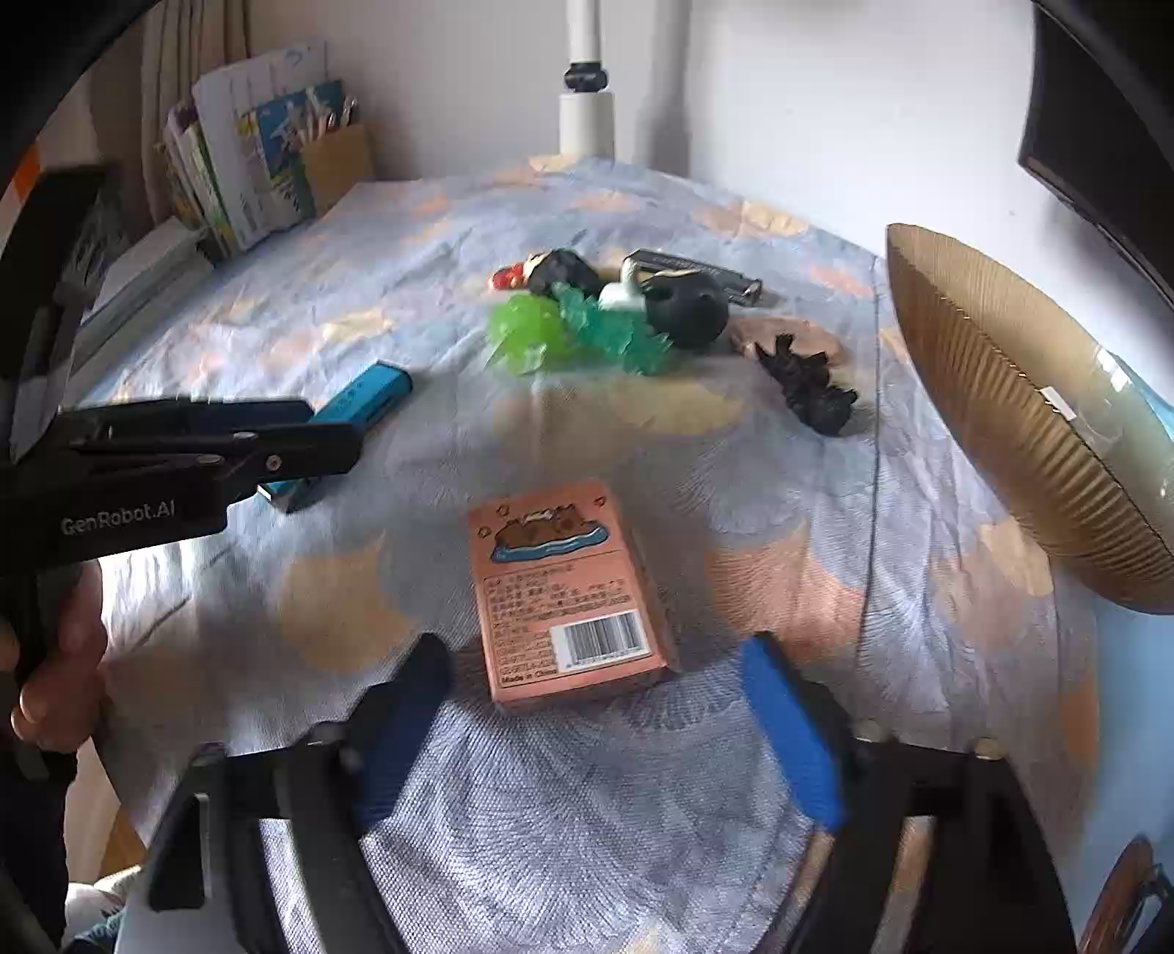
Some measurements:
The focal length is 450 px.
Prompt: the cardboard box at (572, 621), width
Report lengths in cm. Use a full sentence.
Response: The breadth of the cardboard box at (572, 621) is about 4.1 cm.

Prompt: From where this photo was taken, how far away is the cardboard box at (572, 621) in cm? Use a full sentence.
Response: The cardboard box at (572, 621) has a depth from the camera of 10.4 cm.

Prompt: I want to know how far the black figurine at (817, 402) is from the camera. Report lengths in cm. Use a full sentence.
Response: Along the camera's viewing axis, the black figurine at (817, 402) is 16.0 cm out.

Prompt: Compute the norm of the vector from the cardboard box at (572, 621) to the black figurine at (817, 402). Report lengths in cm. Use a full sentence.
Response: A straight line from the cardboard box at (572, 621) to the black figurine at (817, 402) would be 13.0 cm long.

